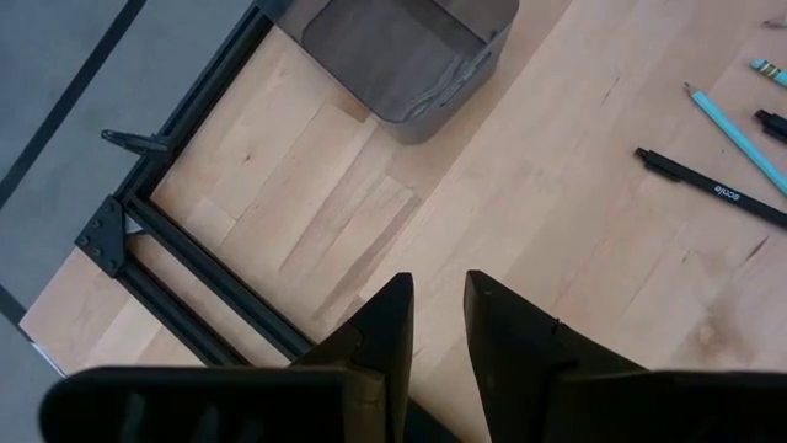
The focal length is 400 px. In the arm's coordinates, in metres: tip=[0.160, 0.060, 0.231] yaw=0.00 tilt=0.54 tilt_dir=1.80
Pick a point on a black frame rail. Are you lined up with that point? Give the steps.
Black frame rail: pixel (102, 240)
Spot straight below the gripper: (447, 294)
Error right in the picture ≈ -0.332 m
Error up in the picture ≈ 0.052 m
Picture right, in the arm's axes = (cos(yaw), sin(yaw)) = (cos(0.00), sin(0.00)) = (1.000, 0.000)
Picture up, in the arm's axes = (-sin(yaw), cos(yaw)) = (0.000, 1.000)
Move = error right × picture right + error up × picture up = -0.332 × (1.000, 0.000) + 0.052 × (0.000, 1.000) = (-0.332, 0.052) m
Goal = tip + move = (0.160, 0.060) + (-0.332, 0.052) = (-0.172, 0.112) m
Distance to move = √((-0.332)² + 0.052²) = 0.336 m
Lined up (within 0.02 m)? 0.336 ≥ 0.02, so no
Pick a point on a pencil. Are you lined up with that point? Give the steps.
Pencil: pixel (701, 99)
Spot straight below the gripper: (447, 294)
Error right in the picture ≈ 0.214 m
Error up in the picture ≈ 0.159 m
Picture right, in the arm's axes = (cos(yaw), sin(yaw)) = (cos(0.00), sin(0.00)) = (1.000, 0.000)
Picture up, in the arm's axes = (-sin(yaw), cos(yaw)) = (0.000, 1.000)
Move = error right × picture right + error up × picture up = 0.214 × (1.000, 0.000) + 0.159 × (0.000, 1.000) = (0.214, 0.159) m
Goal = tip + move = (0.160, 0.060) + (0.214, 0.159) = (0.374, 0.219) m
Distance to move = √(0.214² + 0.159²) = 0.267 m
Lined up (within 0.02 m)? 0.267 ≥ 0.02, so no
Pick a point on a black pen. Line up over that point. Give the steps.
Black pen: pixel (659, 164)
Spot straight below the gripper: (447, 294)
Error right in the picture ≈ 0.176 m
Error up in the picture ≈ 0.104 m
Picture right, in the arm's axes = (cos(yaw), sin(yaw)) = (cos(0.00), sin(0.00)) = (1.000, 0.000)
Picture up, in the arm's axes = (-sin(yaw), cos(yaw)) = (0.000, 1.000)
Move = error right × picture right + error up × picture up = 0.176 × (1.000, 0.000) + 0.104 × (0.000, 1.000) = (0.176, 0.104) m
Goal = tip + move = (0.160, 0.060) + (0.176, 0.104) = (0.336, 0.164) m
Distance to move = √(0.176² + 0.104²) = 0.204 m
Lined up to begin with (within 0.02 m)? 0.204 ≥ 0.02, so no
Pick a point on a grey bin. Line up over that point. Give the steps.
Grey bin: pixel (408, 51)
Spot straight below the gripper: (447, 294)
Error right in the picture ≈ -0.031 m
Error up in the picture ≈ 0.229 m
Picture right, in the arm's axes = (cos(yaw), sin(yaw)) = (cos(0.00), sin(0.00)) = (1.000, 0.000)
Picture up, in the arm's axes = (-sin(yaw), cos(yaw)) = (0.000, 1.000)
Move = error right × picture right + error up × picture up = -0.031 × (1.000, 0.000) + 0.229 × (0.000, 1.000) = (-0.031, 0.229) m
Goal = tip + move = (0.160, 0.060) + (-0.031, 0.229) = (0.129, 0.289) m
Distance to move = √((-0.031)² + 0.229²) = 0.231 m
Lined up to begin with (within 0.02 m)? 0.231 ≥ 0.02, so no
